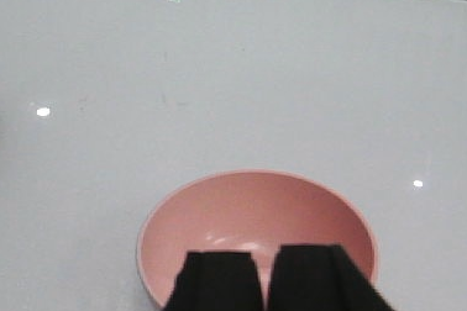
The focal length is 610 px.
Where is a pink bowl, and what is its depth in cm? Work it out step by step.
Location: (239, 211)
Endpoints: (139, 245), (363, 220)
Span in pixels = √((363 − 139)² + (245 − 220)²) = 225 px
Real span ≈ 13.6 cm
Depth = focal length × real span ÷ span in pixels = 610 × 13.6 ÷ 225 = 36.9 cm
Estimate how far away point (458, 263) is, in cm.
42.0
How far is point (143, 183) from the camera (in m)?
0.48
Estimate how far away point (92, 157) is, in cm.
50.5
